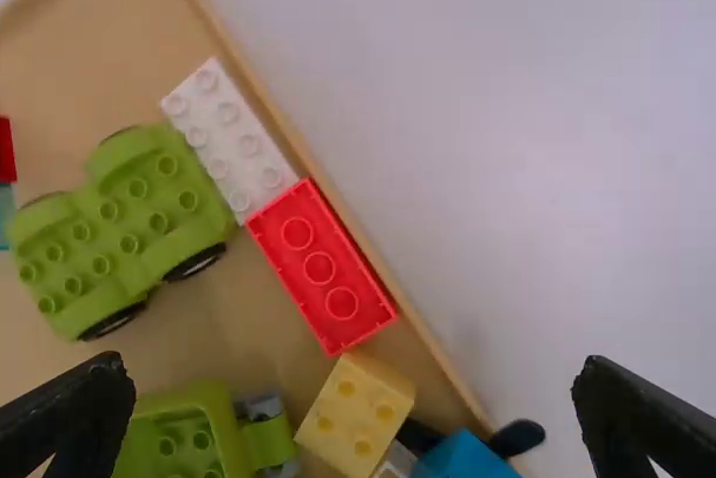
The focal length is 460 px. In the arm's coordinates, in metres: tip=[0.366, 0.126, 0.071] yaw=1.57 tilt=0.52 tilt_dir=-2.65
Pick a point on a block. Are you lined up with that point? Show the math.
Block: pixel (205, 107)
Where the gripper would land: (409, 301)
Gap right in the picture: about -0.083 m
Gap up in the picture: about 0.079 m
Picture right, in the arm's axes = (cos(yaw), sin(yaw)) = (cos(1.57), sin(1.57)) = (0.001, 1.000)
Picture up, in the arm's axes = (-sin(yaw), cos(yaw)) = (-1.000, 0.001)
Move = gap right * picture right + gap up * picture up = -0.083 * (0.001, 1.000) + 0.079 * (-1.000, 0.001) = (-0.079, -0.083) m
Goal = tip + move = (0.366, 0.126) + (-0.079, -0.083) = (0.287, 0.043) m
Distance to move = sqrt((-0.079)^2 + (-0.083)^2) = 0.115 m
Lined up (within 0.02 m)? 0.115 >= 0.02, so no
